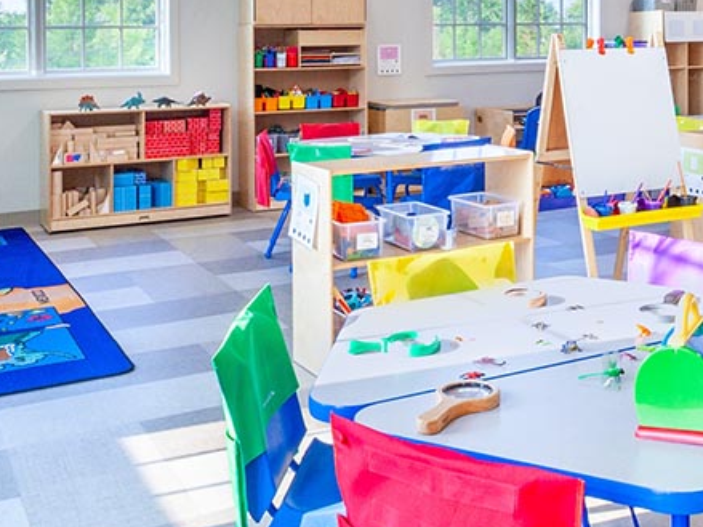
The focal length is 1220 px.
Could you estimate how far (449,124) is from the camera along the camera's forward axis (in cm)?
777

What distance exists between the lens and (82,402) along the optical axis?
5278 mm

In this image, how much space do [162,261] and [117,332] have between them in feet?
6.37

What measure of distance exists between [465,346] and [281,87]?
8145 mm

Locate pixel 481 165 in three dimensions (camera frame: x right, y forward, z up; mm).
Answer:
(775, 7245, 570)

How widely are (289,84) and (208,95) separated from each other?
751mm

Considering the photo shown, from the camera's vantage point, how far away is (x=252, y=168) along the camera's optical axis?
10.4 m

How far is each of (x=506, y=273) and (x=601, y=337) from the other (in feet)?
3.34

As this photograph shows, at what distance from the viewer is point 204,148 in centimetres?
1009

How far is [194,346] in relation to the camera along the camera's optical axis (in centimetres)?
617

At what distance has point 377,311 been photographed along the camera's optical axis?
327cm

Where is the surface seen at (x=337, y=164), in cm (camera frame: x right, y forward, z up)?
(-5, 541, 42)

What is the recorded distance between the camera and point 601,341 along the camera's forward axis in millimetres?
2867

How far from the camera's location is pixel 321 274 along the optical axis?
5349mm

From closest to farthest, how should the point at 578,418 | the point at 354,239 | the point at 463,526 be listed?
the point at 463,526, the point at 578,418, the point at 354,239

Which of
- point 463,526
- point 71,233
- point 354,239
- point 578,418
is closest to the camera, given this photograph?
point 463,526

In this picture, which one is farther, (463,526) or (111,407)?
(111,407)

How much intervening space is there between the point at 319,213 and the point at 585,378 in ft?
9.41

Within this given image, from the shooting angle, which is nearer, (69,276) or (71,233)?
(69,276)

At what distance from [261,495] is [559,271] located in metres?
5.10

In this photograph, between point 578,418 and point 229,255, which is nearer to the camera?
point 578,418

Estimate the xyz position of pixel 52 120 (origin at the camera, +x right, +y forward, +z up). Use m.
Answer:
(-2.24, 9.69, 1.06)

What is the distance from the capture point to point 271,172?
10179 mm
